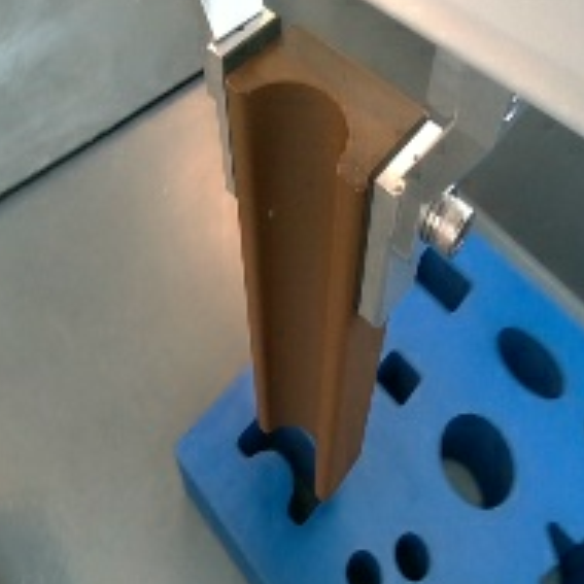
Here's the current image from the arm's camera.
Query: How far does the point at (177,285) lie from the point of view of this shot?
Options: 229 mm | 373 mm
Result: 373 mm
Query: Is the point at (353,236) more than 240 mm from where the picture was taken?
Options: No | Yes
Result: No
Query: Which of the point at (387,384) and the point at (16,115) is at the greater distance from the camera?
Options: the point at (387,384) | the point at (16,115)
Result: the point at (16,115)
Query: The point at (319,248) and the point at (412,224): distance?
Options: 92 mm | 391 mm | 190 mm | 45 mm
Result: 45 mm
